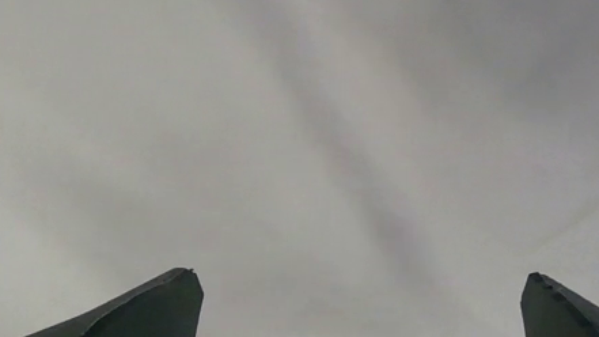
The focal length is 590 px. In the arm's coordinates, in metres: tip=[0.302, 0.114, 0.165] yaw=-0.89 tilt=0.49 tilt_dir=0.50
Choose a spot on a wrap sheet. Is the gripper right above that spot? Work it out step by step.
Wrap sheet: at (370, 97)
Spot straight below the gripper: (343, 124)
Error right in the picture ≈ 0.013 m
Error up in the picture ≈ 0.014 m
Picture right, in the arm's axes = (cos(yaw), sin(yaw)) = (cos(-0.89), sin(-0.89)) = (0.629, -0.777)
Picture up, in the arm's axes = (-sin(yaw), cos(yaw)) = (0.777, 0.629)
Move = error right · picture right + error up · picture up = 0.013 · (0.629, -0.777) + 0.014 · (0.777, 0.629) = (0.019, -0.001) m
Target = tip + move = (0.302, 0.114) + (0.019, -0.001) = (0.321, 0.113) m
Length of the move = √(0.019² + (-0.001)²) = 0.019 m
Lined up (within 0.02 m)? 0.019 < 0.02, so yes
